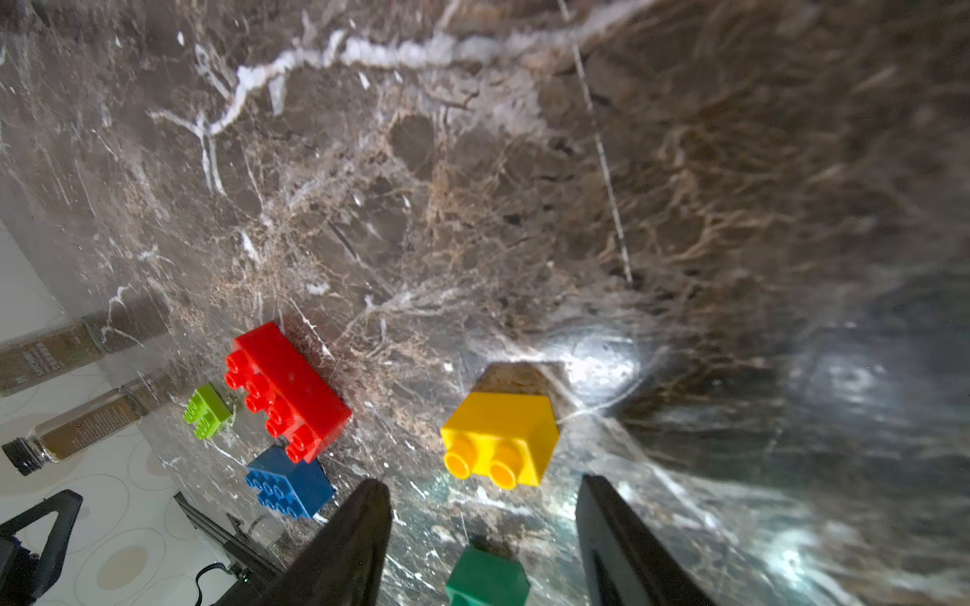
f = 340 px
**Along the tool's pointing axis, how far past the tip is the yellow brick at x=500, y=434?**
Approx. 1.1 centimeters.

